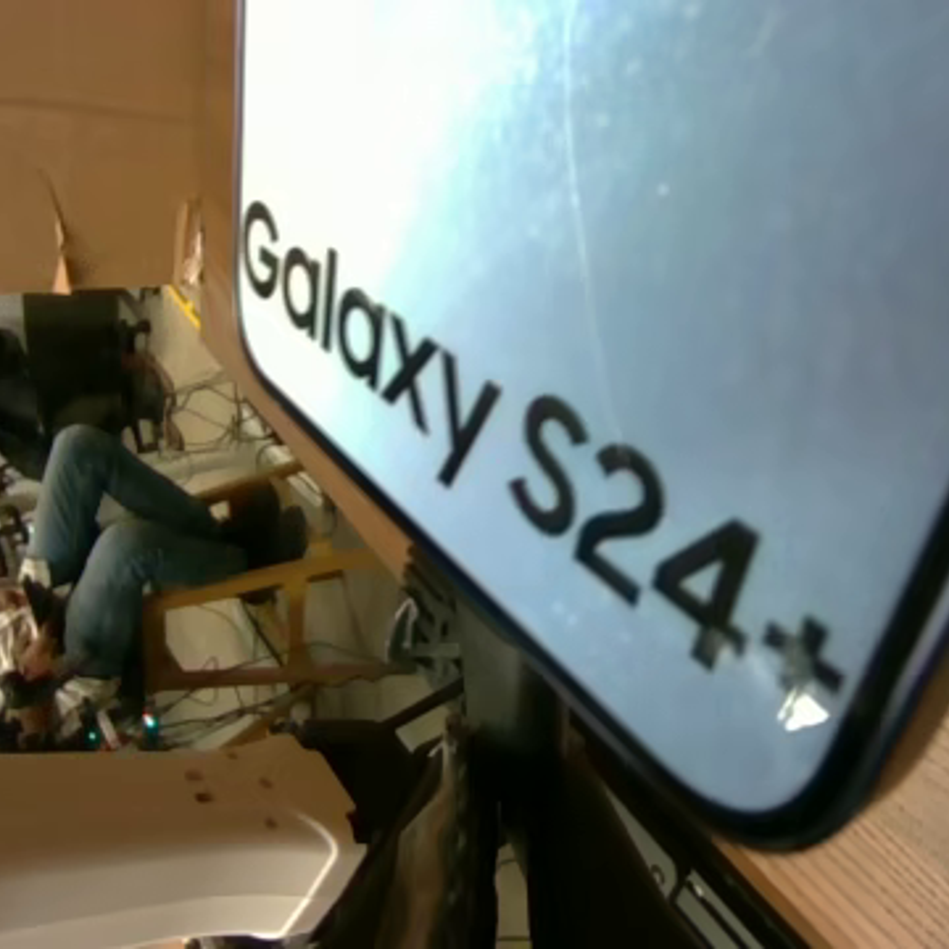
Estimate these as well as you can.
In this image, the depth of the phone seen at (710, 267) is roughly 43 mm.
Aligning the fingers with the phone seen at (710, 267), as seen in the wrist camera, takes a vertical move of 63 mm up.
Compared with the fingertips, the phone seen at (710, 267) sits off to the side by 9 mm right.
